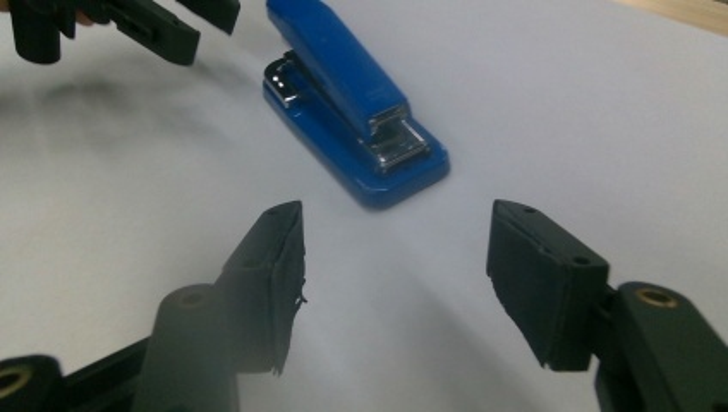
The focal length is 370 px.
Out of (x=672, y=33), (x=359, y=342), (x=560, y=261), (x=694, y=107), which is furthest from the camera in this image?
(x=672, y=33)

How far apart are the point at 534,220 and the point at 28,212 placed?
23.9 centimetres

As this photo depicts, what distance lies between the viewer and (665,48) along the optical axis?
0.765ft

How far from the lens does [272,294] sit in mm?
69

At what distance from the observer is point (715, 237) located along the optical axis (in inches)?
5.78

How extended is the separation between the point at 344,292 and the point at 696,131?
0.19m

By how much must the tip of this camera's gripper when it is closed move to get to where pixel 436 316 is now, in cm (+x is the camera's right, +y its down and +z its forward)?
(1.8, 3.4, 2.4)

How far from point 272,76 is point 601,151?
7.25 inches

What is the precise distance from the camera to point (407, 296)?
14.3 cm

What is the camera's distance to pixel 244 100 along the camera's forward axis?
240 millimetres

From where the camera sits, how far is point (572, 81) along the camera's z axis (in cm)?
22.1

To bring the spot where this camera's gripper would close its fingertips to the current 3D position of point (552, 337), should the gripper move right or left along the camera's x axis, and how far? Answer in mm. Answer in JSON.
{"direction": "right", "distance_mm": 28}

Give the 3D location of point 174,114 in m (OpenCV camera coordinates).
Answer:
(-0.121, -0.059, 0.238)

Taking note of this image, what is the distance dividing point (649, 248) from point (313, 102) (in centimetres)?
17.0

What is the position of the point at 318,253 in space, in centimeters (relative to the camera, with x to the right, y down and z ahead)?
(-1.9, 2.0, 16.0)

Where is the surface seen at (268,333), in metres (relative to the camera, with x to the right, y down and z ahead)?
(-0.018, 0.024, 0.071)

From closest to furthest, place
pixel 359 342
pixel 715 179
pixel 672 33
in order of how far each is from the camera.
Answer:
pixel 359 342, pixel 715 179, pixel 672 33

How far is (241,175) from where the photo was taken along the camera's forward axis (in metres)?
0.20

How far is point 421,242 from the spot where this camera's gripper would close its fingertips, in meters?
0.05

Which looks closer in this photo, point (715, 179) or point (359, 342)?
point (359, 342)

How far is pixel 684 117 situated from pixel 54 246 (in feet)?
1.05

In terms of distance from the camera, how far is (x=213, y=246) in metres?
0.17

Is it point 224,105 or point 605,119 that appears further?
point 224,105

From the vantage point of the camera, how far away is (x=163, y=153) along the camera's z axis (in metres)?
0.21

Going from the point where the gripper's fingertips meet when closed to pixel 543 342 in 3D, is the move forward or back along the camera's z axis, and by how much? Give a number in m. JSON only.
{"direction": "back", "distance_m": 0.037}
